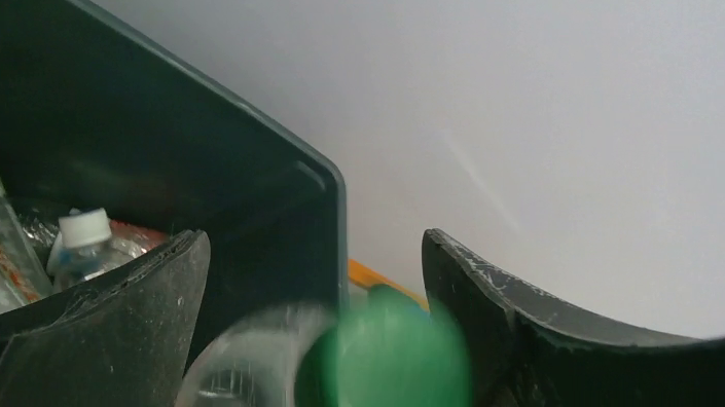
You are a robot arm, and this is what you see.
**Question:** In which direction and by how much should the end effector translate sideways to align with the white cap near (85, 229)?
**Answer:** Left 20.6 centimeters.

